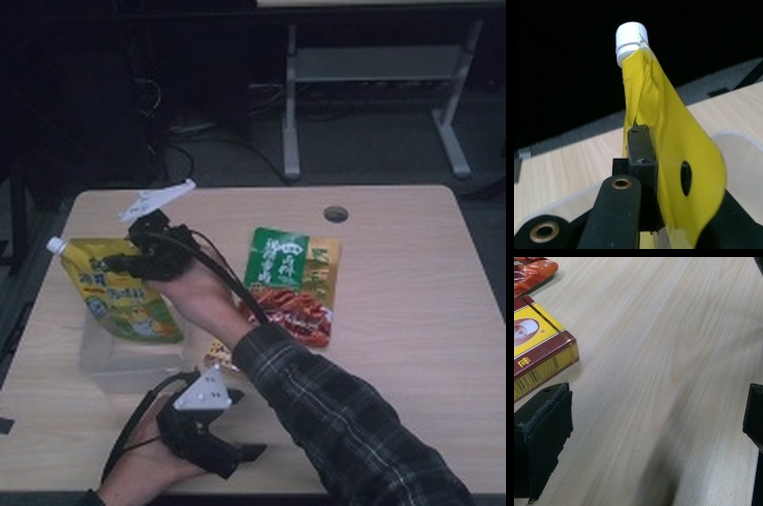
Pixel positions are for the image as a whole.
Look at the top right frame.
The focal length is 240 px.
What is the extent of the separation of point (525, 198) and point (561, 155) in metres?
0.077

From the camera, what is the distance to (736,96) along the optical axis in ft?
1.396

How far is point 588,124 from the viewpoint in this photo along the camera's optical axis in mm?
1004

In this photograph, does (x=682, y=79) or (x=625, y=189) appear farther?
(x=682, y=79)

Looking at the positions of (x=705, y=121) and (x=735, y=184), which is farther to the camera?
(x=705, y=121)

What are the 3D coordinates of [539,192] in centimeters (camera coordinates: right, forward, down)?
(-13.4, 31.9, 9.2)

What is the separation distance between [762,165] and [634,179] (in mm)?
207

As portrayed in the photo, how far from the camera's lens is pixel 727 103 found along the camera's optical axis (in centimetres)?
41.6

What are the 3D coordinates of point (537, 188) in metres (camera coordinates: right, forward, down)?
(-0.138, 0.324, 0.087)

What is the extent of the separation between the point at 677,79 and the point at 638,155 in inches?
41.34

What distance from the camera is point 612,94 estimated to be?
0.965m

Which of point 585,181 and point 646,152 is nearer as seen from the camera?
point 646,152

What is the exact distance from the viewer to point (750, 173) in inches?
10.15

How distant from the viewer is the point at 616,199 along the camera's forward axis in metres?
0.064

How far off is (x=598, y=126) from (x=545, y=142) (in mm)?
226

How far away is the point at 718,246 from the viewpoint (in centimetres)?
5.1

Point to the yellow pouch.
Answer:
(672, 143)

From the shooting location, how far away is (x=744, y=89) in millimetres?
436
